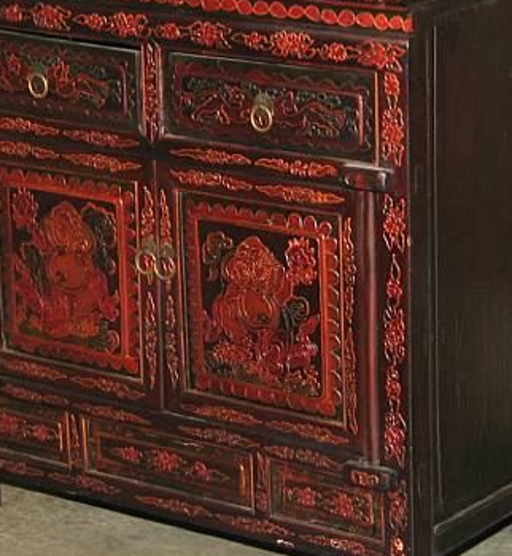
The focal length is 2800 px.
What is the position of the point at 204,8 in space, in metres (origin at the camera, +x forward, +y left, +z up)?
(3.74, 0.07, 0.36)

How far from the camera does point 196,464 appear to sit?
4.02 metres

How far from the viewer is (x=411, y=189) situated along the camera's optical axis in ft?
11.7

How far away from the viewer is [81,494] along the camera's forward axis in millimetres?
4219

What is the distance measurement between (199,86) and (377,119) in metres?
0.33

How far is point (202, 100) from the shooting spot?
3796mm

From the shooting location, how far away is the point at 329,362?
3.77 m

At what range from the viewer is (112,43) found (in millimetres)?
3901

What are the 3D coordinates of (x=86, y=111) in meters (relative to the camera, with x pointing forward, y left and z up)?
(3.97, 0.24, 0.24)

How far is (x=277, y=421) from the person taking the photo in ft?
12.7

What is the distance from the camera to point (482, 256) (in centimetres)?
383

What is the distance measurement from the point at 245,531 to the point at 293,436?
198 millimetres

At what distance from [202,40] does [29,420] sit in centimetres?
79

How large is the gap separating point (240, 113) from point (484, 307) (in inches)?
17.3

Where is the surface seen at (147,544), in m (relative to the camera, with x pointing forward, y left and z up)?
(4.24, 0.16, -0.40)

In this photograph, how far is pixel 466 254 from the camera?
3.78 m

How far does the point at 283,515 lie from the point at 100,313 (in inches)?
16.4

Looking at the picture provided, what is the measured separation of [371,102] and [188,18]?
331 mm
